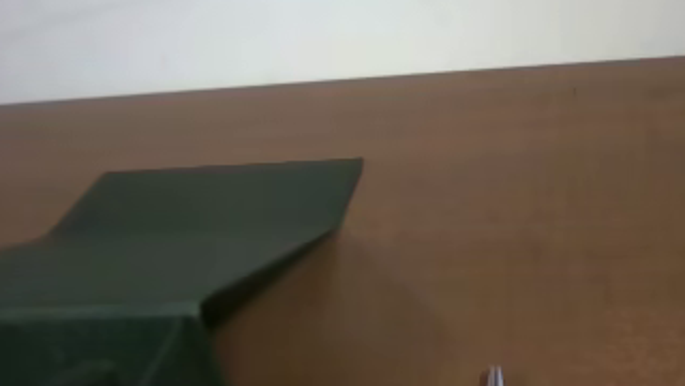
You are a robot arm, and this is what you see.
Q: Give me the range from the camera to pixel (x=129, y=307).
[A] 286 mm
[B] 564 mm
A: [A] 286 mm
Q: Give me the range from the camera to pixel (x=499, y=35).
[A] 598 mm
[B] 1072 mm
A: [A] 598 mm
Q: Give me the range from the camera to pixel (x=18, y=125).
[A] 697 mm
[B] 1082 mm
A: [A] 697 mm
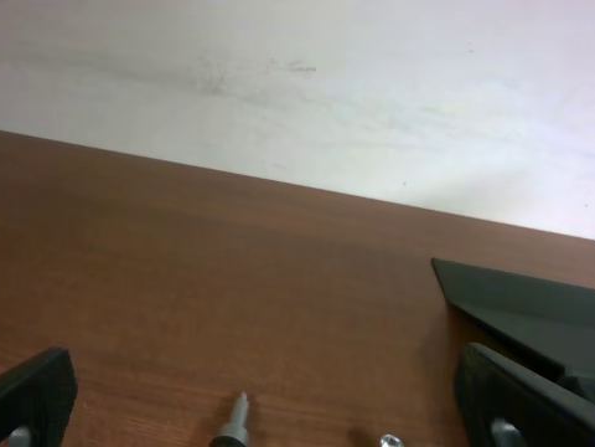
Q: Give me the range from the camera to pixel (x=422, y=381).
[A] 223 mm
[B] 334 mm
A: [B] 334 mm
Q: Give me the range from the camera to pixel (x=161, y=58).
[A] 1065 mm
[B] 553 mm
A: [B] 553 mm
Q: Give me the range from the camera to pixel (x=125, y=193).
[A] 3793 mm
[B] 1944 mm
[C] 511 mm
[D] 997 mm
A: [C] 511 mm
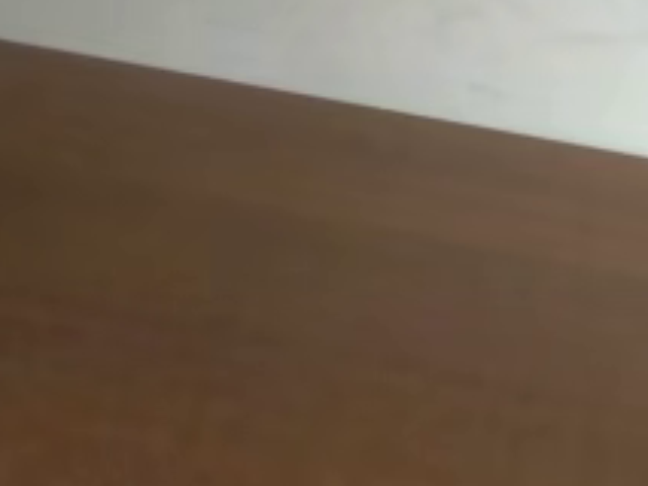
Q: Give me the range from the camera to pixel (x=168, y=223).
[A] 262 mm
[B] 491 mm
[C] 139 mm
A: [B] 491 mm
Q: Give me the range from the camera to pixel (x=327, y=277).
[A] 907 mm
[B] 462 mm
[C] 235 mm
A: [B] 462 mm
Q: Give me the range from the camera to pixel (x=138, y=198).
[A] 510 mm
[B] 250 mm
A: [A] 510 mm
